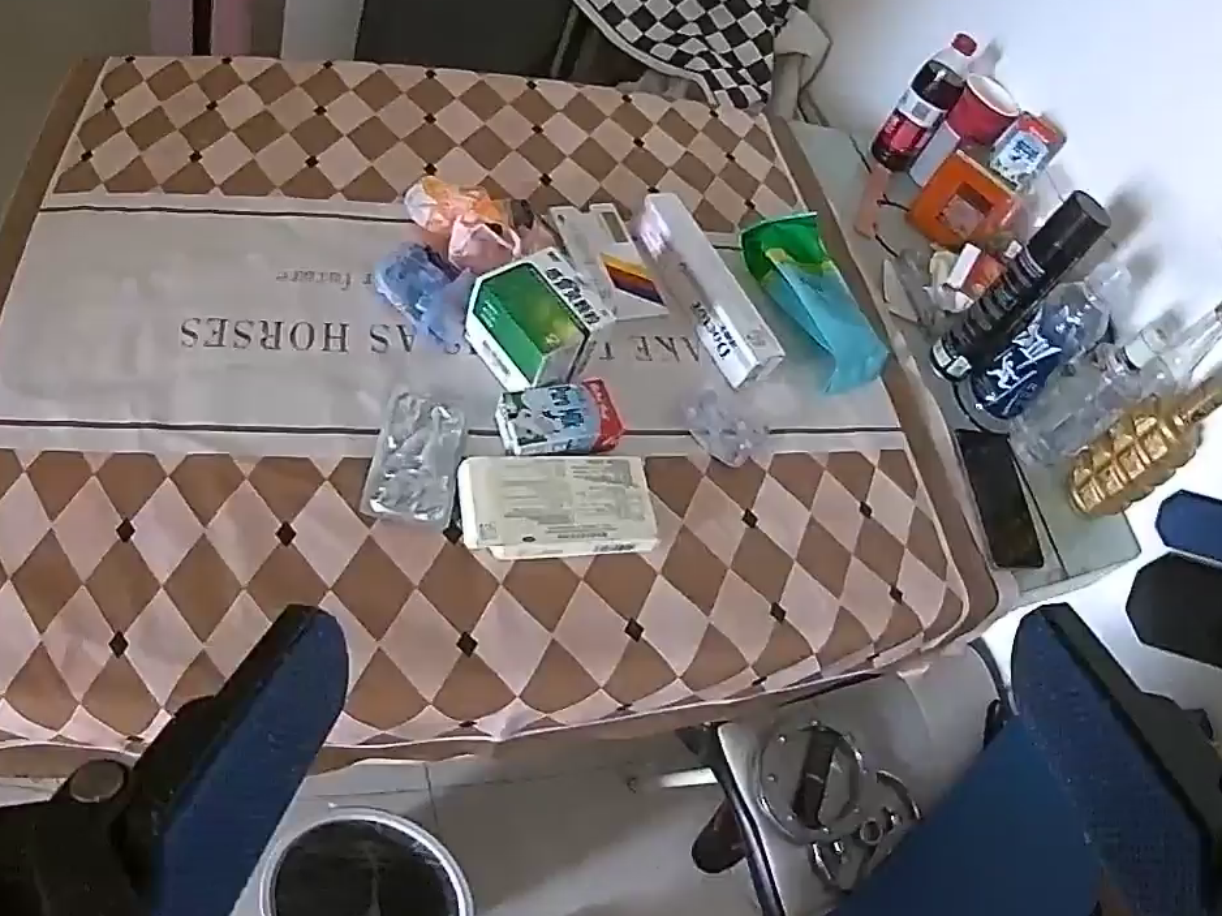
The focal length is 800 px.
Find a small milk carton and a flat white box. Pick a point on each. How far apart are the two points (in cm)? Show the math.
Small milk carton: at (559, 420), depth ≈ 57.9 cm
Flat white box: at (559, 504), depth ≈ 55.5 cm
Gap in the image plane ≈ 5.9 cm
Depth gap = 57.9 − 55.5 = 2.4 cm
Straight-line distance = √(gap in the image plane² + depth gap²) = √(5.9² + 2.4²) = 6.4 cm
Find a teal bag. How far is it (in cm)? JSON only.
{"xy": [809, 300], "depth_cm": 74.8}
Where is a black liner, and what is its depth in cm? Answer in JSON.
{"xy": [366, 906], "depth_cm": 81.8}
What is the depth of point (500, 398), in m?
0.58
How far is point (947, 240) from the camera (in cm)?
96.5
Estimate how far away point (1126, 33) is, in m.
0.78
